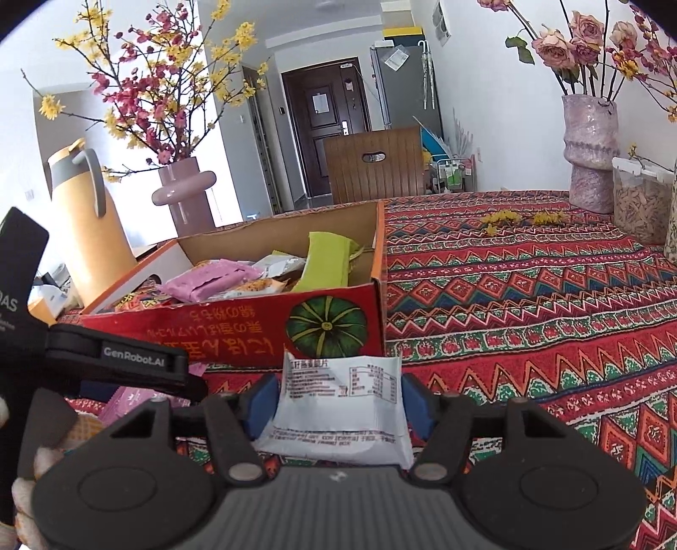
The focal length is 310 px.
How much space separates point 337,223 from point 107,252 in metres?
0.407

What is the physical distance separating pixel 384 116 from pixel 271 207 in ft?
5.463

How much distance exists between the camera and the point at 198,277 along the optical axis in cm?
30.0

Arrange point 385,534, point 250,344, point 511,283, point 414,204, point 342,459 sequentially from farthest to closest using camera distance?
1. point 414,204
2. point 511,283
3. point 250,344
4. point 342,459
5. point 385,534

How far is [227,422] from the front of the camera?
7.4 centimetres

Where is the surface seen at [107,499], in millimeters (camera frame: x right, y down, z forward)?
(-43, 36, 37)

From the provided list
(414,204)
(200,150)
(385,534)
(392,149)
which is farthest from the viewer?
(200,150)

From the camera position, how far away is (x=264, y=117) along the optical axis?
345.0 cm

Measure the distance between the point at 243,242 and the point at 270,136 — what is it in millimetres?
3785

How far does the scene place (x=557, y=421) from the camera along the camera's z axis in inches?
2.63

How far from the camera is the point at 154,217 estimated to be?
115.52 inches

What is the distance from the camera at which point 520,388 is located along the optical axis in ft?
0.601

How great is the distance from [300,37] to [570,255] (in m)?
4.797

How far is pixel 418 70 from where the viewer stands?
2305mm

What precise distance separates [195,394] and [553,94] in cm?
116.0

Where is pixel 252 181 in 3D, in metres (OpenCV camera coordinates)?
(-0.930, -1.325, 3.093)

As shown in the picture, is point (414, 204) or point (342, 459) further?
point (414, 204)

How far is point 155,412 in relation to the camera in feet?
0.243

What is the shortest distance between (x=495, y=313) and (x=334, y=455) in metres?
0.211

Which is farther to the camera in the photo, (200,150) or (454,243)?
(200,150)

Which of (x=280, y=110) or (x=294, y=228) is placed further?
(x=280, y=110)

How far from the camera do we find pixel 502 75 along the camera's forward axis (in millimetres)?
964

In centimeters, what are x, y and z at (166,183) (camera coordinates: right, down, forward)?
(-36.4, -25.7, 55.2)
